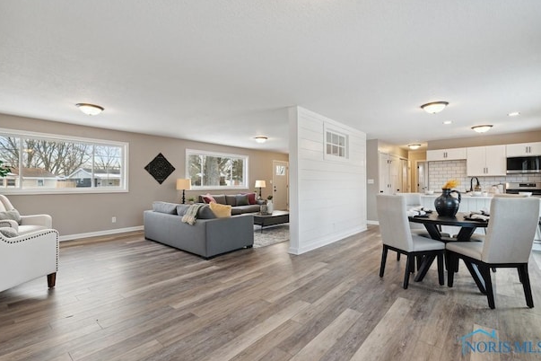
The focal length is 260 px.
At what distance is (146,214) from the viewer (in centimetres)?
539

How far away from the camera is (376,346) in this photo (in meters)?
1.86

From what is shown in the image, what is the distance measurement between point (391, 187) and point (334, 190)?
3.90 metres

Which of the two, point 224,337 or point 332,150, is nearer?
point 224,337

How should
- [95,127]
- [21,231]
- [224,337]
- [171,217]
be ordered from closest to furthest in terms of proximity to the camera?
[224,337], [21,231], [171,217], [95,127]

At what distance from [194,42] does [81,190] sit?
4.91 meters

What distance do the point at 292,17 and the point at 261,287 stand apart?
2.64m

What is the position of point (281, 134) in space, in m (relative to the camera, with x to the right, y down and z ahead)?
(0.28, -1.20, 6.68)

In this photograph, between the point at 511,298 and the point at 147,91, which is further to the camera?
the point at 147,91

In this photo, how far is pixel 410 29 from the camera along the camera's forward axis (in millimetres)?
2101

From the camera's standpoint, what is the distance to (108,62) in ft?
8.87

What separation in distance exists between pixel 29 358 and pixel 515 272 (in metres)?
5.12

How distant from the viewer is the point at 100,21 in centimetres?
201

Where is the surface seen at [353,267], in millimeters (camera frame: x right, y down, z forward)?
(1168, 1212, 3607)

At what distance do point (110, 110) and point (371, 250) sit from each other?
17.0ft

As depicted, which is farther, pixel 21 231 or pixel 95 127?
pixel 95 127

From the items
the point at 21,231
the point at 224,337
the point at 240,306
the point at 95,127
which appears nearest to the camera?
the point at 224,337

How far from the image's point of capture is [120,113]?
466cm

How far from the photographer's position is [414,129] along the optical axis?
19.8 ft

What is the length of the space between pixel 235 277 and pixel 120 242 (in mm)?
3218

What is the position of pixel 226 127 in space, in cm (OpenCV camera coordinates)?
(-101, -121, 595)

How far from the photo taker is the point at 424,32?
2.16m

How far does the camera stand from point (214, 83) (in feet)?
10.7
